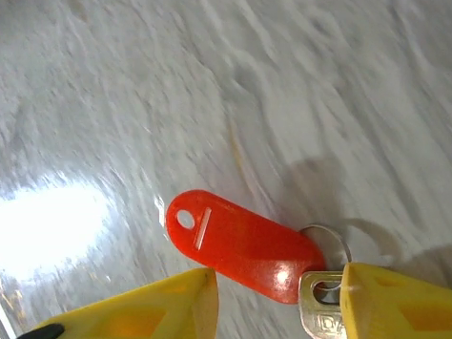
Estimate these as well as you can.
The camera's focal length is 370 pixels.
**Sweeping sideways from the photo's centre, which direction gets you to the silver key at (x=320, y=319) before you hit the edge, left or right?**
right

**To grab the silver key at (x=320, y=319) from the side while staying clear of the red oblong tag at (x=249, y=247), approach from its left or right side, camera's view?**
right

